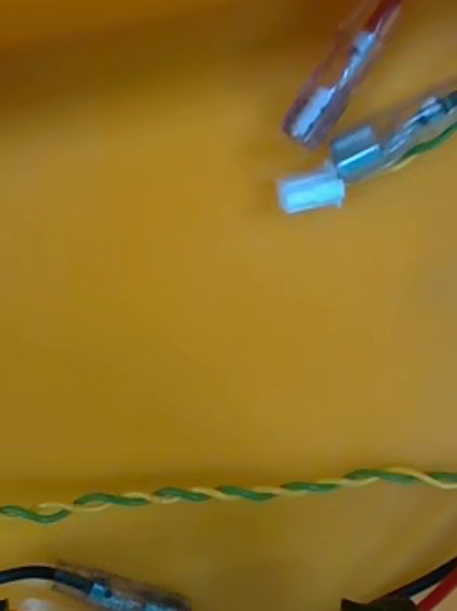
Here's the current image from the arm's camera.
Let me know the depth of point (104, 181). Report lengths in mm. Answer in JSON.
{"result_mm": 100}
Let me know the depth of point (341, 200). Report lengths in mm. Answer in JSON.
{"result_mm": 101}
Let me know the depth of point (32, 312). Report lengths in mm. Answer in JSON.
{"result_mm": 105}
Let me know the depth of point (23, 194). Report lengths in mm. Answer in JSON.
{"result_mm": 100}
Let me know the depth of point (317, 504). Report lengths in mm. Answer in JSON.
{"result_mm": 119}
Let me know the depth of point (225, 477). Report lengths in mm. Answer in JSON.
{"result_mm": 116}
